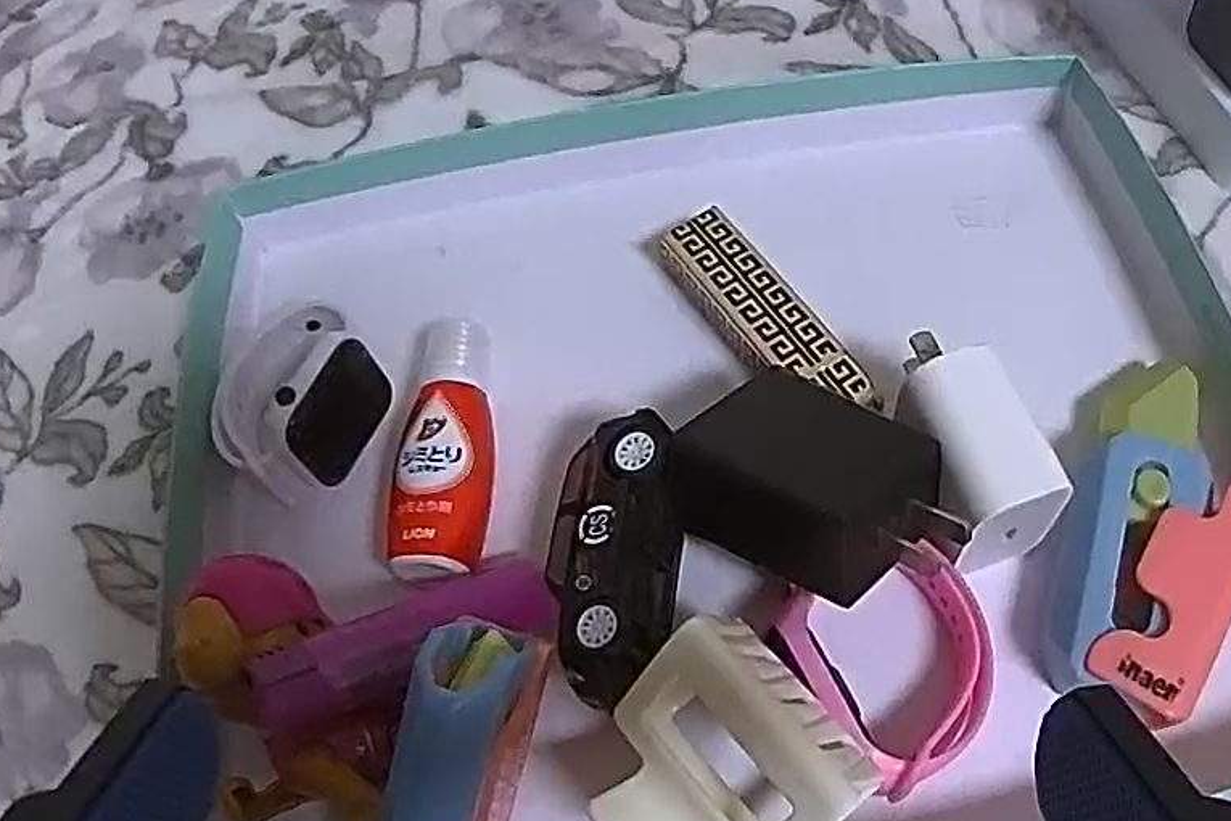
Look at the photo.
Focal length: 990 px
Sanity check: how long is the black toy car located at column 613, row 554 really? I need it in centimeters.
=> Probably 7.0 cm.
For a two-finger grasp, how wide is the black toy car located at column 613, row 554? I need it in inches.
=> Around 1.2 in, I'd say.
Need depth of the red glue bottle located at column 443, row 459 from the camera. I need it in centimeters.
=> That's 25.4 cm.
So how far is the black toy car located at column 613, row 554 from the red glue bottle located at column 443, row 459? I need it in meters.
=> Roughly 0.057 m.
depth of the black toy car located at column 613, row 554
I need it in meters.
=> Close to 0.224 m.
